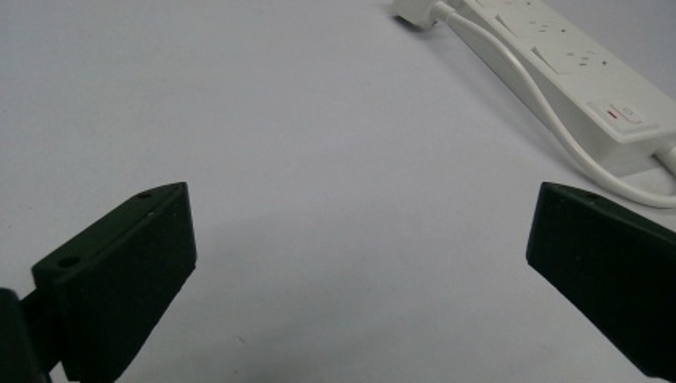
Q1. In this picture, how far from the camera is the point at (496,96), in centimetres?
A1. It's about 24.9 cm away.

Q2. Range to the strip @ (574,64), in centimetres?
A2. Roughly 24.4 cm from the viewpoint.

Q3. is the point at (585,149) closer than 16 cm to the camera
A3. No

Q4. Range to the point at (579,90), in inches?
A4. It's roughly 8.8 in from the lens.

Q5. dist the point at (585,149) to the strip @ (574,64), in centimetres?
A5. Just about 7.2 cm.

